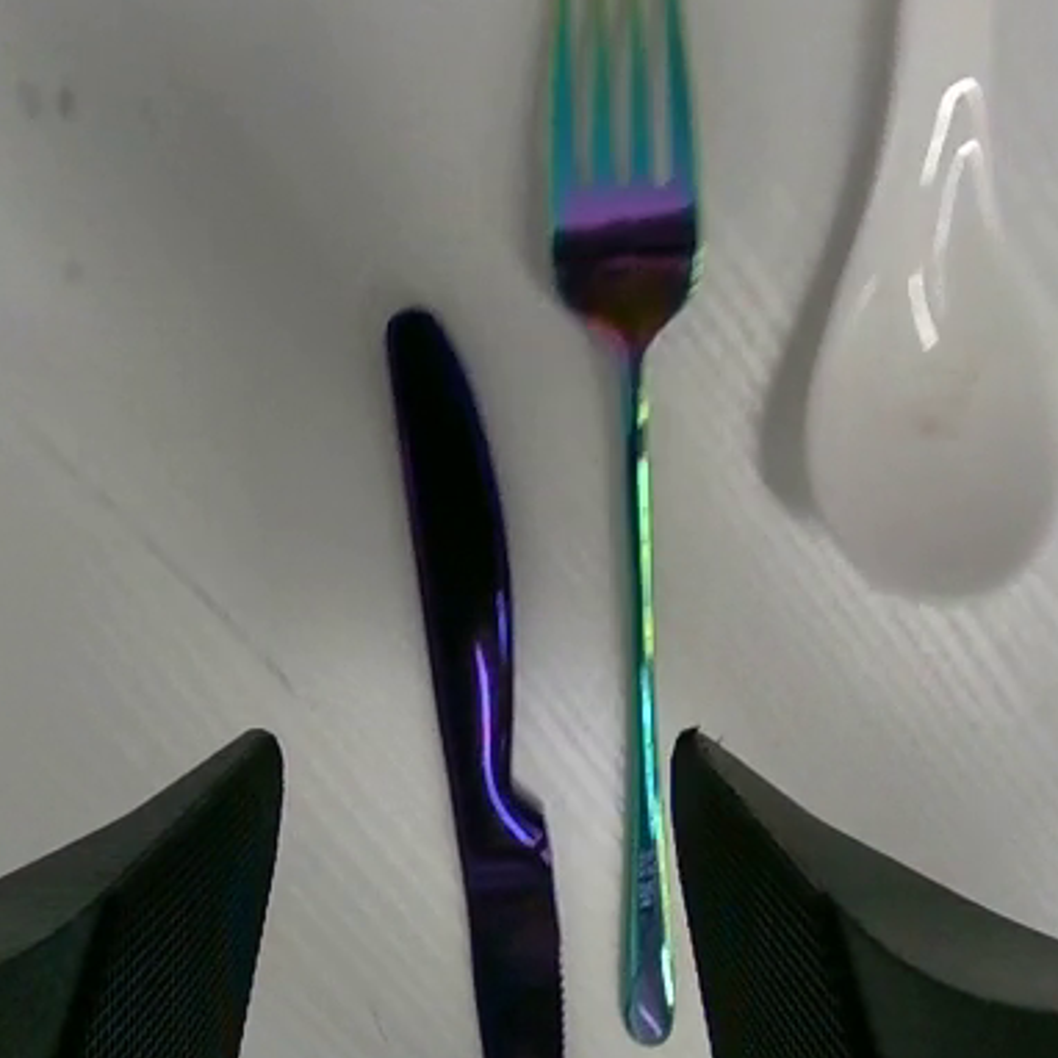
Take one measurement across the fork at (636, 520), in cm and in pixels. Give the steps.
True size ≈ 19.4 cm
Endpoints: (616, 21), (658, 1042)
Size in the image = √((658 - 616)² + (1042 - 21)²) = 1022 px
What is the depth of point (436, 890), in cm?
22.1
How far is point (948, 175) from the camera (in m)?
0.168
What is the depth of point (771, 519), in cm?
19.3
